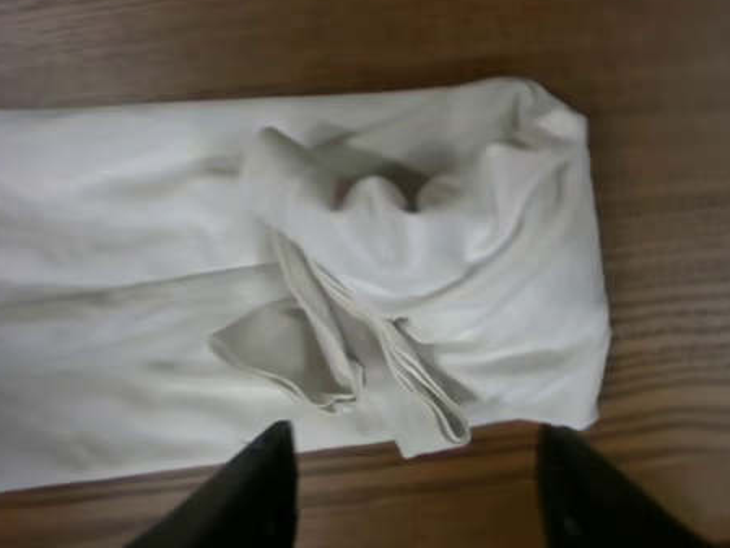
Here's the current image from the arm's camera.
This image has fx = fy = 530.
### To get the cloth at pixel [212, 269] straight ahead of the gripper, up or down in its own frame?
down

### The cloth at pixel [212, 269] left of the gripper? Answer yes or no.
yes

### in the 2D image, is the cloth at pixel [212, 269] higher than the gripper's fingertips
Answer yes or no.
yes

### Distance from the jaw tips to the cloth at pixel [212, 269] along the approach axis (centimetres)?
13.7

